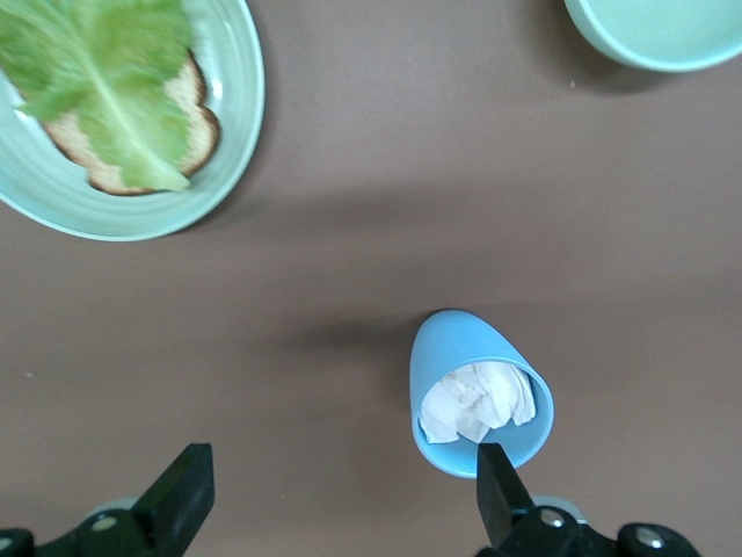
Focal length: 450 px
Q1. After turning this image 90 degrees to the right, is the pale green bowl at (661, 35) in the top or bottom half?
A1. bottom

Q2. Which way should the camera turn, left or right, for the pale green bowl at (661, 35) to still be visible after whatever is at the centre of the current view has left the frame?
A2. right

